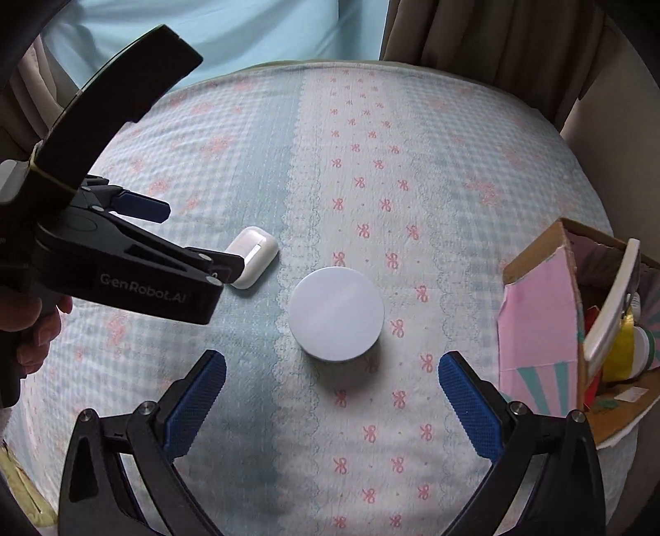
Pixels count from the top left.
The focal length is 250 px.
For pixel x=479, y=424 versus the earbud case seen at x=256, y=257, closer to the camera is pixel x=479, y=424.
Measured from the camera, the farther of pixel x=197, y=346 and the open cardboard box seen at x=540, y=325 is pixel x=197, y=346.
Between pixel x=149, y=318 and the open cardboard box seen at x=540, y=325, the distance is 14.1in.
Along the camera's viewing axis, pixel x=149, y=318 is 8.5in out.
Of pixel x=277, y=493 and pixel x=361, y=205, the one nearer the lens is pixel x=277, y=493.
